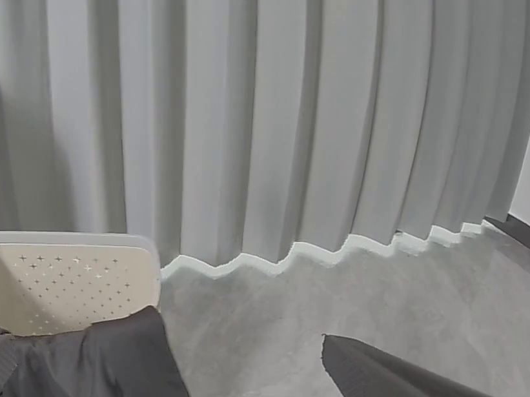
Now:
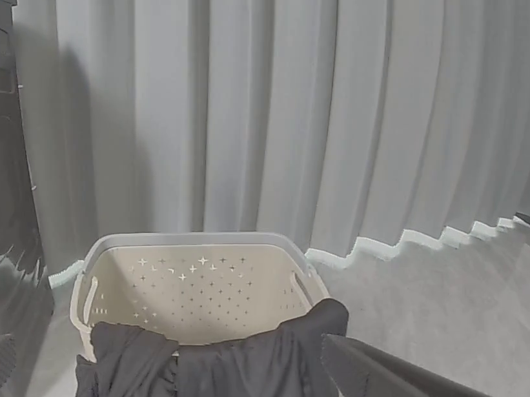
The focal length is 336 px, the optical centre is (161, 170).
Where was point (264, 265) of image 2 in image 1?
[137, 268]
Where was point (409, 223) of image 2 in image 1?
[355, 228]
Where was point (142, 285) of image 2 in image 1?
[28, 280]
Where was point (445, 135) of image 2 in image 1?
[391, 134]
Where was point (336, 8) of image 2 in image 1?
[252, 4]
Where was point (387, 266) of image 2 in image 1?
[324, 273]
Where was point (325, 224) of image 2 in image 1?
[256, 228]
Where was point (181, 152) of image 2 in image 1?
[91, 154]
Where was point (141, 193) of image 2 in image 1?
[62, 193]
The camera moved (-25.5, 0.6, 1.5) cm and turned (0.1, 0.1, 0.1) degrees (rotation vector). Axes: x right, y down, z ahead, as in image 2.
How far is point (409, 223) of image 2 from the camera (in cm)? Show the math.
In image 1: (355, 228)
Lens distortion: too large to triangulate
Estimated depth ≈ 114.8 cm
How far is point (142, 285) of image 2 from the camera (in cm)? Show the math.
In image 1: (28, 280)
Lens distortion: too large to triangulate
Estimated depth ≈ 67.4 cm
